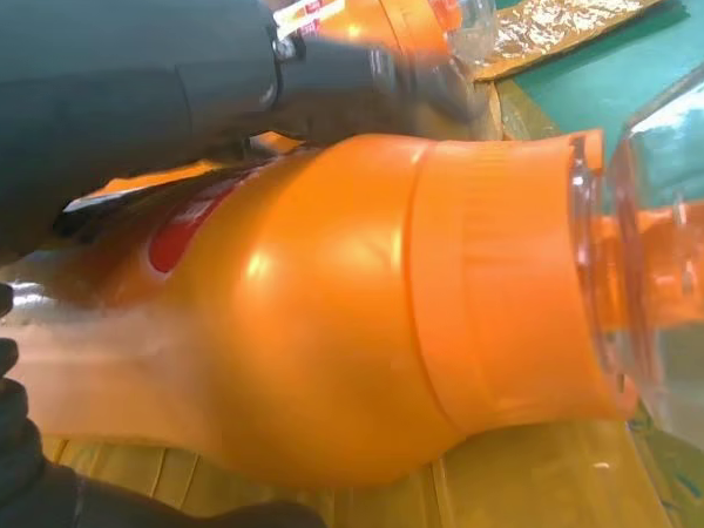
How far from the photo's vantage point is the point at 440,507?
110 millimetres

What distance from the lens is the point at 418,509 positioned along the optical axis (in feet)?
0.368

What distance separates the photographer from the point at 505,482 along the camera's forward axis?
4.27 inches

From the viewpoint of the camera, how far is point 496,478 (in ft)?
0.360

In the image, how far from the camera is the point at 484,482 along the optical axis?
11.0cm
